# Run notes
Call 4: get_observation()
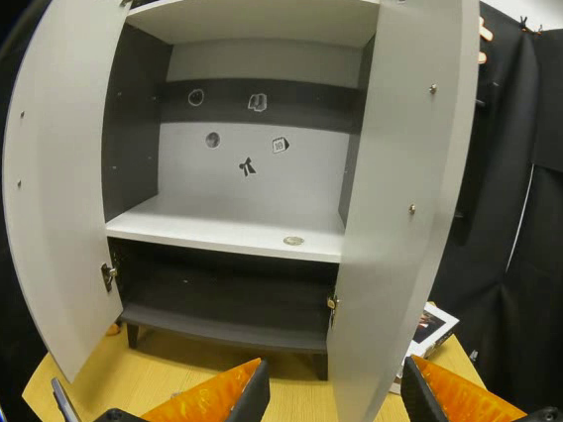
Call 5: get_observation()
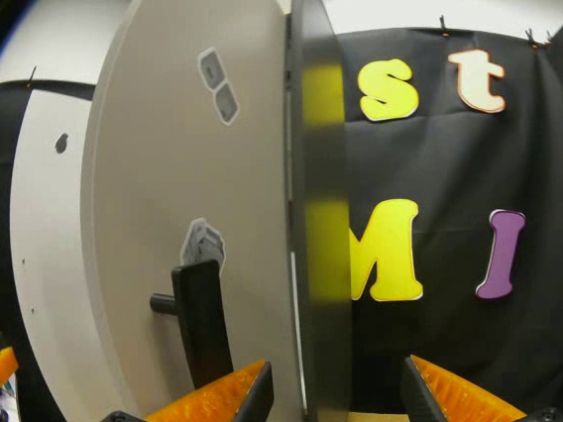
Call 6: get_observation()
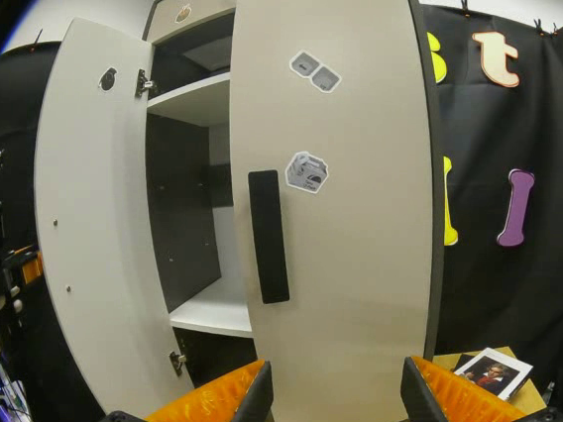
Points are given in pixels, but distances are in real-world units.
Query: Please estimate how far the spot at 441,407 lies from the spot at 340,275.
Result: Around 0.265 m.
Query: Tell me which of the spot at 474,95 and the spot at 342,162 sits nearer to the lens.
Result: The spot at 342,162.
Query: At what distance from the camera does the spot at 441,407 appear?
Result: Around 0.075 m.
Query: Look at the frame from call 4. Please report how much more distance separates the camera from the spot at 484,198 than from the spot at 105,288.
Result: Around 0.444 m.
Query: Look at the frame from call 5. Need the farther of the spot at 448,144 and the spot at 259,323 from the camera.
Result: The spot at 448,144.
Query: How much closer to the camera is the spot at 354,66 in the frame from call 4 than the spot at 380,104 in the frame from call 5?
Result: 0.249 m.
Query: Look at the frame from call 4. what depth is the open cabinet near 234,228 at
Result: Around 0.535 m.
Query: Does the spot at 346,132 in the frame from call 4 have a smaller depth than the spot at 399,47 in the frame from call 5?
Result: Yes.
